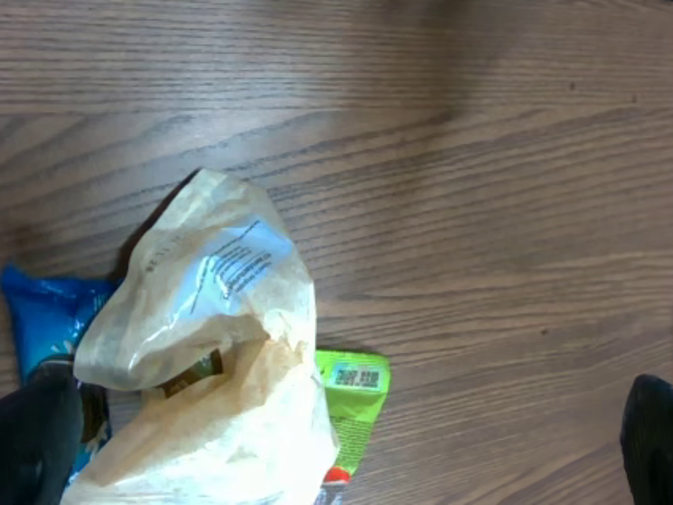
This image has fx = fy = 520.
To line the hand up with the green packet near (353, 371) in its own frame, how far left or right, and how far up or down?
7 mm to the right and 161 mm down
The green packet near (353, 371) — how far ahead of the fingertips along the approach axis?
Around 186 mm
